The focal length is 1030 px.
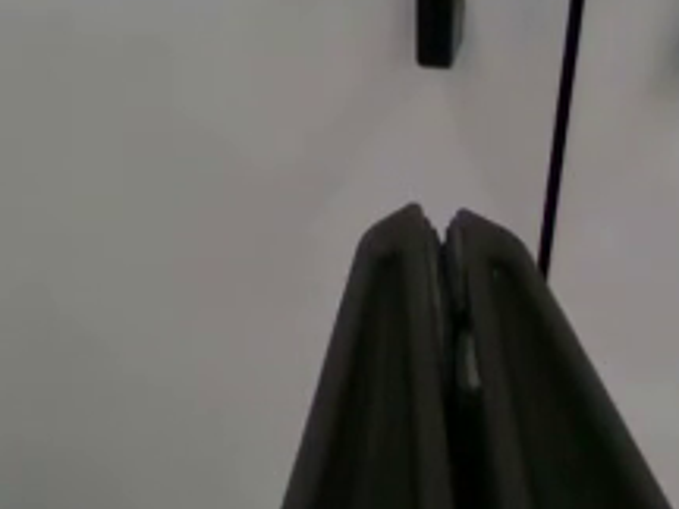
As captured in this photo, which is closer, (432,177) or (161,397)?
(432,177)

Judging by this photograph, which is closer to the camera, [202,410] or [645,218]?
[645,218]

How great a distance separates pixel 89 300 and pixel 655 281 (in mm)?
220

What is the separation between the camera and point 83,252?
1.322 ft

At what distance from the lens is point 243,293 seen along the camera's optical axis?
0.396 metres

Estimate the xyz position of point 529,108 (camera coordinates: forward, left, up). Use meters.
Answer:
(0.320, -0.059, 0.045)

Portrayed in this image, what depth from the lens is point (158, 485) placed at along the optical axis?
486 mm

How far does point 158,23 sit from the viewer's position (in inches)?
13.07

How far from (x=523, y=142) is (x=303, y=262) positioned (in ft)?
0.318

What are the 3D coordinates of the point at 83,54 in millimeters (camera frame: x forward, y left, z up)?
(346, 85, 66)

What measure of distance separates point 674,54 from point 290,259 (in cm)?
15.4

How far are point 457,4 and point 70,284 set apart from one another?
8.20 inches

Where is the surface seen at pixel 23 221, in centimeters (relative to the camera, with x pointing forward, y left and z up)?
(40.0, 12.1, 1.2)

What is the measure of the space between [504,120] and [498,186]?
2.5 cm

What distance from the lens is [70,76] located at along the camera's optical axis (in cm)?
35.2

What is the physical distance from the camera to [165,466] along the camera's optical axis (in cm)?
47.6

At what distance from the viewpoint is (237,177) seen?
36.2 centimetres

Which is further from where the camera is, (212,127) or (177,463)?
(177,463)

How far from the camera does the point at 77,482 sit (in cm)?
49.9

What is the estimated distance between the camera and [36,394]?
0.465 m

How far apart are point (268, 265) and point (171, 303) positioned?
0.161 ft
